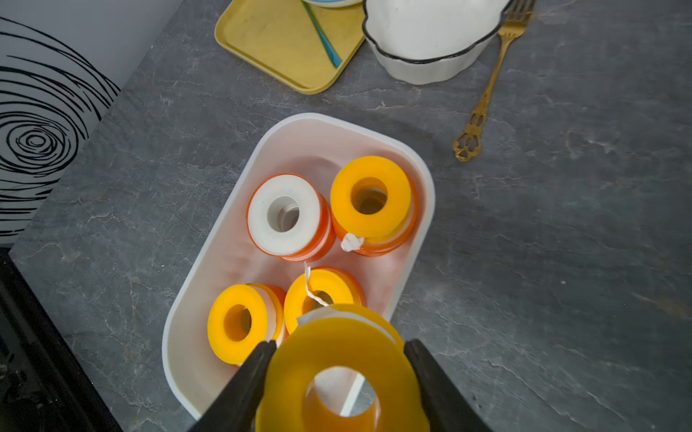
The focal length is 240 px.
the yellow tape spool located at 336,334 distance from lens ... 8.2cm
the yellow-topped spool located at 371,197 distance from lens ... 18.9cm
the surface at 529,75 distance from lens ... 24.3cm
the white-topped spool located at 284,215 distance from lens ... 22.9cm
